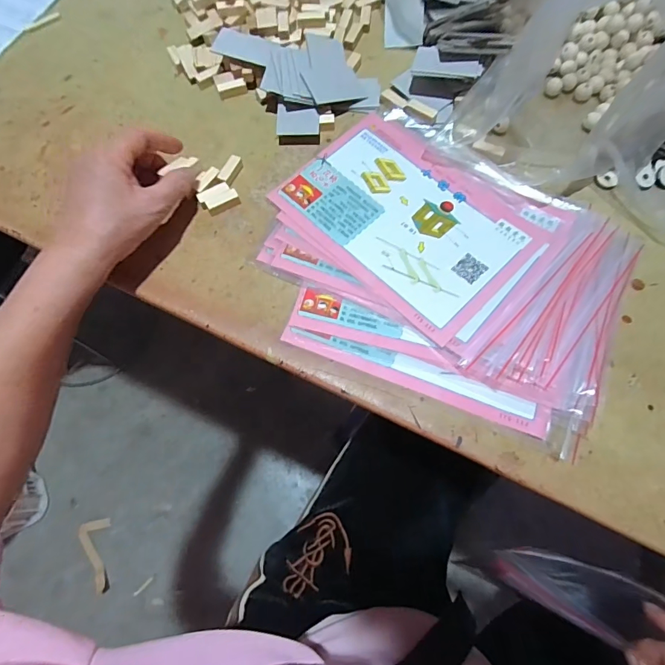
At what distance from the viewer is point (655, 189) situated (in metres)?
0.38

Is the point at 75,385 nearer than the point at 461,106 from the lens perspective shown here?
No

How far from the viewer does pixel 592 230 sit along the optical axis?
0.35 meters

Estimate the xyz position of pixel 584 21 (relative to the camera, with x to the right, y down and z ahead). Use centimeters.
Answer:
(25.1, -30.9, 42.3)

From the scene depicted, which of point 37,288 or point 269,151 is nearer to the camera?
point 37,288

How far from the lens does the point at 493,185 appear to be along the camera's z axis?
385 mm

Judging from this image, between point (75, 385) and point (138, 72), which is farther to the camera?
point (75, 385)

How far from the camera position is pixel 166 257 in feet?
1.24

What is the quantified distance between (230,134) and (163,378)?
0.84m

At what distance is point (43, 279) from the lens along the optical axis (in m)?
0.30

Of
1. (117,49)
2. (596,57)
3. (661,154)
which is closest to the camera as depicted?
(661,154)

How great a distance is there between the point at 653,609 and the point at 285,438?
82.9cm

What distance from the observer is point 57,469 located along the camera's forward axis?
3.400ft

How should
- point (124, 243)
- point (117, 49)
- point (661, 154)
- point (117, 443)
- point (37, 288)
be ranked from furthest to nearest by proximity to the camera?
point (117, 443) → point (117, 49) → point (661, 154) → point (124, 243) → point (37, 288)

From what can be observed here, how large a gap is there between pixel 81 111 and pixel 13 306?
0.869 feet

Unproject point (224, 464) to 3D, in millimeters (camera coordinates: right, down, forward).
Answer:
(-268, 327, 1052)

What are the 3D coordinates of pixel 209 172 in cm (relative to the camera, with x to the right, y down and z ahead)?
(-11.5, -15.0, 39.8)

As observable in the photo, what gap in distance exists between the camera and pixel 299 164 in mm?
409

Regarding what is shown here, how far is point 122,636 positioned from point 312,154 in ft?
3.40

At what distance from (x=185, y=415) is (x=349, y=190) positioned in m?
0.88

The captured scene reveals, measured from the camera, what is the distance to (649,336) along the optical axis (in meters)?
0.34

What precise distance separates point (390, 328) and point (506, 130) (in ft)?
0.76

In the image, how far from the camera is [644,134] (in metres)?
0.37
